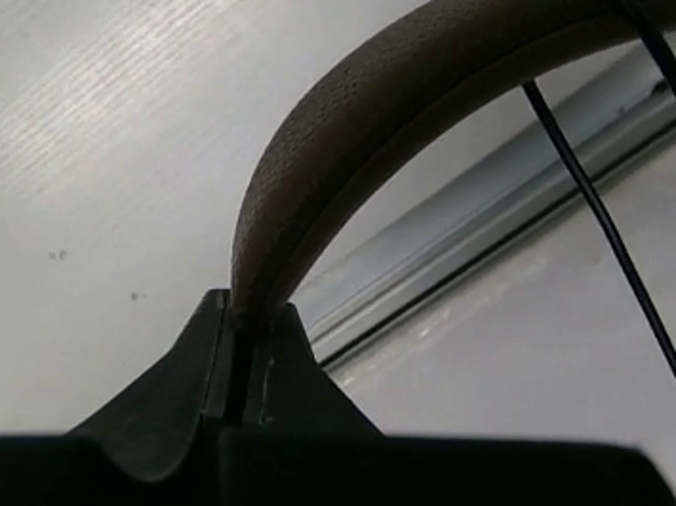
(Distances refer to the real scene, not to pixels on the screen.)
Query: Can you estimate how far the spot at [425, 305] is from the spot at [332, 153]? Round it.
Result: Roughly 10 inches
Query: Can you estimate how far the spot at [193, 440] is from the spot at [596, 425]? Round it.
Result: Roughly 13 inches
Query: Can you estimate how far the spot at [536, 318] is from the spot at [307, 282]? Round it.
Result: Roughly 4 inches
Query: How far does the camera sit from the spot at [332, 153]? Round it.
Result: Roughly 4 inches
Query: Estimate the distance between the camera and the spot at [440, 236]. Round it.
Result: Roughly 13 inches
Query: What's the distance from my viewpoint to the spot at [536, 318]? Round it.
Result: Roughly 14 inches
